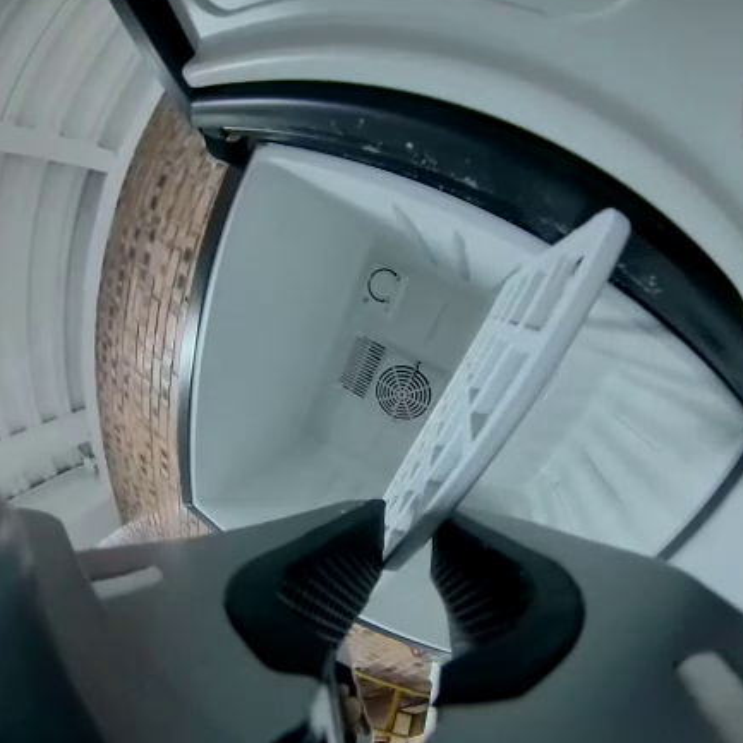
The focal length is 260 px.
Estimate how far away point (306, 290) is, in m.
0.26
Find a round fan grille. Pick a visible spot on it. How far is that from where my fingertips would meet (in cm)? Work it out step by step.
Where the fingertips would meet: pixel (392, 500), depth ≈ 10.7 cm
Round fan grille: pixel (405, 395), depth ≈ 35.9 cm
Ahead = object depth - fingertip depth = 35.9 - 10.7 = 25.2 cm
Right of the fingertips ≈ 0.3 cm
Down from the fingertips ≈ -2.9 cm
Total distance = √(ahead² + right² + down²) = √(25.2² + 0.3² + (-2.9)²) = 25.4 cm
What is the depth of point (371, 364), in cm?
37.0
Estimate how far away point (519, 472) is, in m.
0.36
